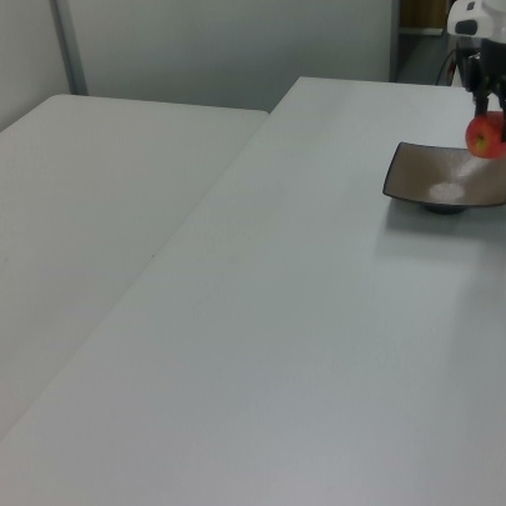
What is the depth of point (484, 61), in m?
1.138
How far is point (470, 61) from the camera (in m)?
1.207
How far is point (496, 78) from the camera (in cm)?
116.8
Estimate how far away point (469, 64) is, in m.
1.214
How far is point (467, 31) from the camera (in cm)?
110.2
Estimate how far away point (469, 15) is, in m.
1.091
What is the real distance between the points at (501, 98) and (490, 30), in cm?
12.2
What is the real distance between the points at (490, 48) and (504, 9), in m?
0.070
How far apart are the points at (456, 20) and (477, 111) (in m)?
0.196
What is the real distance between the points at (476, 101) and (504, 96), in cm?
7.8
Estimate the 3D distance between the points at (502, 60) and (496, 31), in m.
0.050
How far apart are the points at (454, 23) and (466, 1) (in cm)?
4.9
